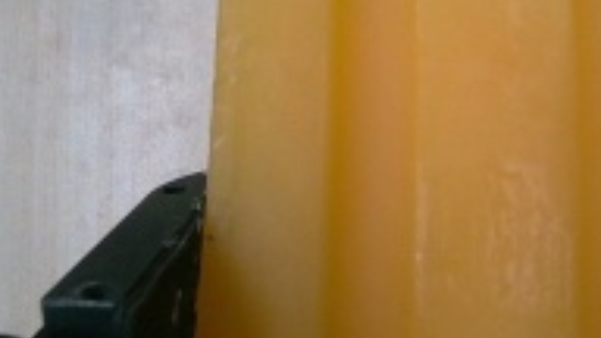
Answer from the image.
Prompt: Estimate depth: pixel (x=205, y=208). I need it in inches. Number only.
Response: 3.3

Prompt: Depth-wise, which is further back, pixel (x=148, y=186) or pixel (x=317, y=192)?
Response: pixel (x=148, y=186)

Prompt: Can you tell how far pixel (x=176, y=220) is from the camera (inches)? Number only.
Response: 3.3

Prompt: How far away from the viewer does pixel (x=452, y=286) sit (inches)? Number only.
Response: 2.9

Prompt: Pixel (x=148, y=186) to pixel (x=205, y=208), how far (inches)? Number only.
Response: 4.2

